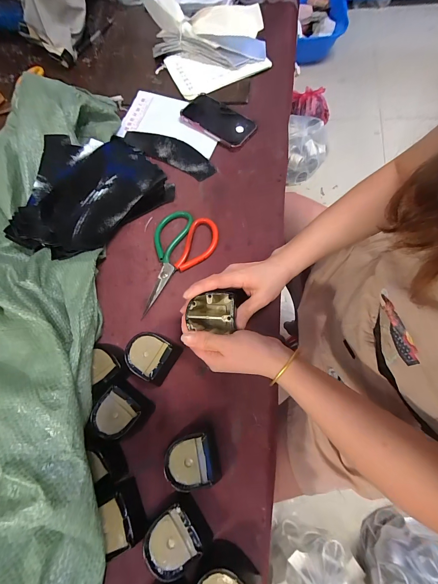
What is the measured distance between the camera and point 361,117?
1.414m

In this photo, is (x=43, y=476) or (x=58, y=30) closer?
(x=43, y=476)

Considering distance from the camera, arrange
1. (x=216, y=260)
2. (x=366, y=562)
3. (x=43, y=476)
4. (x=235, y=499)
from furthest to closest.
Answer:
(x=366, y=562)
(x=216, y=260)
(x=235, y=499)
(x=43, y=476)

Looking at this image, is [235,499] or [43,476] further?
[235,499]

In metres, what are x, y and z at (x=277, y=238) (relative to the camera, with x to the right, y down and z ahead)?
(0.098, -0.089, 0.445)

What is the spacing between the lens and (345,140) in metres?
1.386

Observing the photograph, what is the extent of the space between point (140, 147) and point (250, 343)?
44.9 cm

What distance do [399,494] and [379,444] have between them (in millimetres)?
44

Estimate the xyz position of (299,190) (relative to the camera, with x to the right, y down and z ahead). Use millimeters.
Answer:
(391, -491, 1284)

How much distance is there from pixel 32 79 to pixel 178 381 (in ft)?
2.011

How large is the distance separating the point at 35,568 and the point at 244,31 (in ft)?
2.915

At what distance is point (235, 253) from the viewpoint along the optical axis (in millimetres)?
448

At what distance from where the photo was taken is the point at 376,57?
1510 mm

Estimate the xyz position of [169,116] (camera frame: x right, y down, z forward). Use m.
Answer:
(-0.103, -0.362, 0.549)

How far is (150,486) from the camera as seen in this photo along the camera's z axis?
33.9cm

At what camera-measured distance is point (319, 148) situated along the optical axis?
1205mm

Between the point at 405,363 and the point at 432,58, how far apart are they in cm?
207.0

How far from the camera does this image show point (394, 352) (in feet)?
0.989

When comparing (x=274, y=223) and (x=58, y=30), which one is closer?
(x=274, y=223)

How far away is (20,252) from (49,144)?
0.196 metres

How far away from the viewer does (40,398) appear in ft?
0.951

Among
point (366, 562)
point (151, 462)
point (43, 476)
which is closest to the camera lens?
point (43, 476)

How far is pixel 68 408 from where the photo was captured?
290 millimetres
